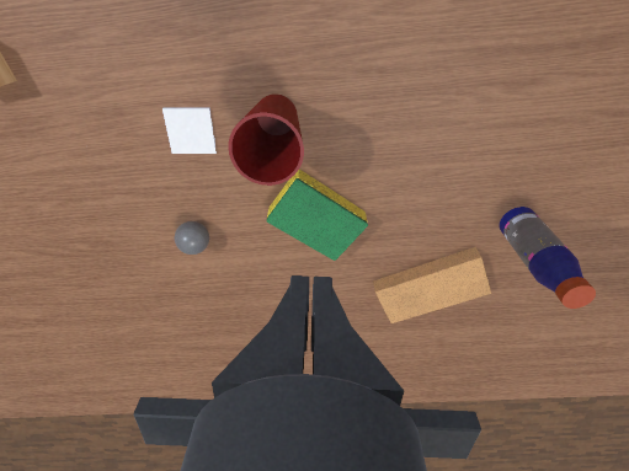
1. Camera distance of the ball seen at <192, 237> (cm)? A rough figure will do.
46
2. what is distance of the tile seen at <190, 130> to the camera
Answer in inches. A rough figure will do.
17
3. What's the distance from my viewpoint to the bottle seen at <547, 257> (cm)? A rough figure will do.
40
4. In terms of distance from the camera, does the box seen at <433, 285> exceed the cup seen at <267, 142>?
Yes
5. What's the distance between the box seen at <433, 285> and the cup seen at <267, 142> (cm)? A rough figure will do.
29
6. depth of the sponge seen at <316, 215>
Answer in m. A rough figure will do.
0.45
